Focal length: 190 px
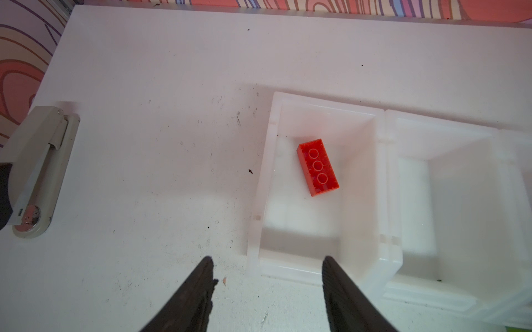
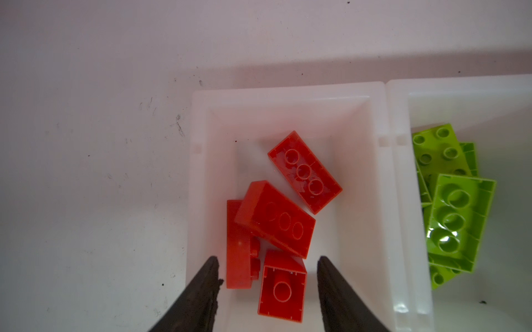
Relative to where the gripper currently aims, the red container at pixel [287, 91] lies 0.5 inches right and 2.9 inches up.
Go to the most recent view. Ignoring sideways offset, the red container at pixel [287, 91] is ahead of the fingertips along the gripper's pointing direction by 2.4 inches.
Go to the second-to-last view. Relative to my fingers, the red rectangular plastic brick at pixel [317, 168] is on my right.
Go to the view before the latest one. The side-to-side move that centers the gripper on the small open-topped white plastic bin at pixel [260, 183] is 0.2 inches left.
